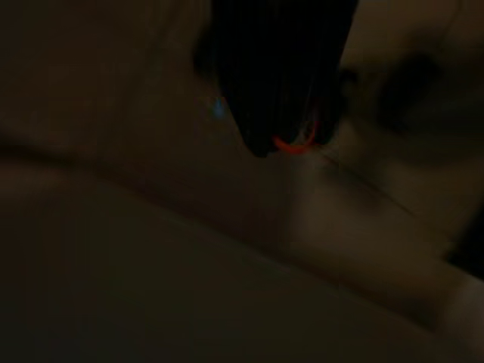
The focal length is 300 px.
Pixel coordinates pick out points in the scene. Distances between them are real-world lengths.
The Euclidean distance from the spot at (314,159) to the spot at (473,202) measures 529 mm.
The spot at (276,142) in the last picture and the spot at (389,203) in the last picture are 802 mm apart.
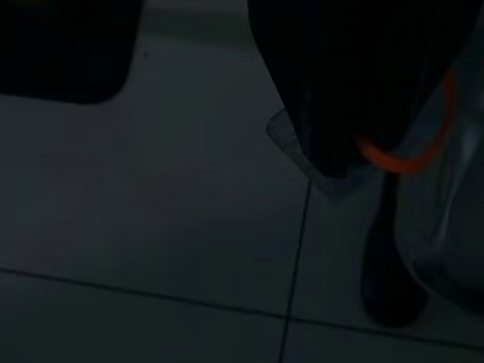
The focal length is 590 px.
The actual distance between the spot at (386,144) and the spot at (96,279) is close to 558 mm.
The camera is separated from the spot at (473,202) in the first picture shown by 849 mm.
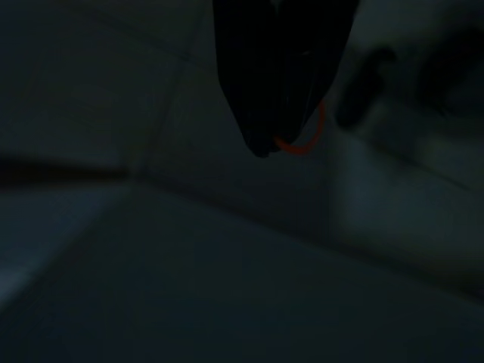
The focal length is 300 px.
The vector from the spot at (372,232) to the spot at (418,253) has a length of 176 mm.
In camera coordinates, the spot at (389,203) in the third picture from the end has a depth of 789 mm.
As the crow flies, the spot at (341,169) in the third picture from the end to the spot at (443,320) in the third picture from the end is 572 mm.
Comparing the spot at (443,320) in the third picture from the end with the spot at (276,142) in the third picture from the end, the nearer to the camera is the spot at (276,142) in the third picture from the end.
